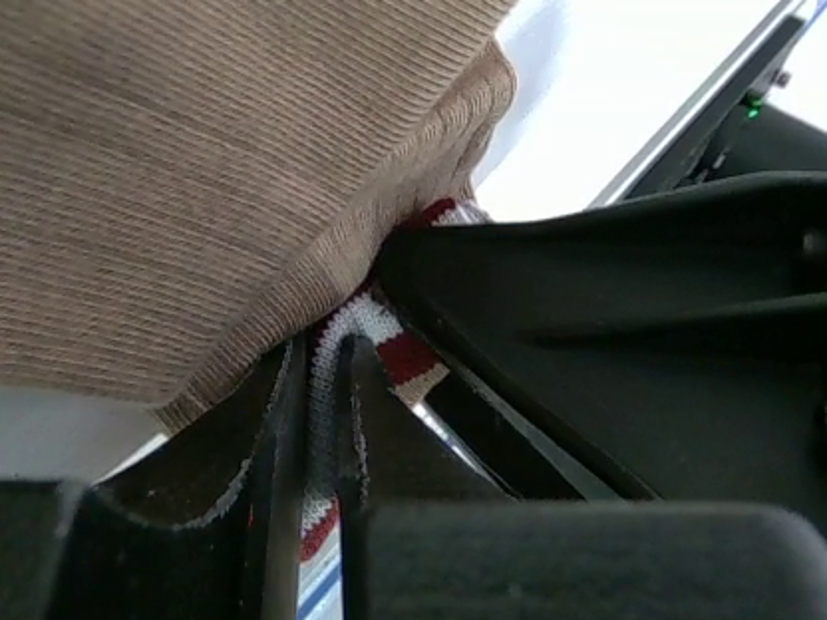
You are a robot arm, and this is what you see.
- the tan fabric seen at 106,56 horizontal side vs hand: left
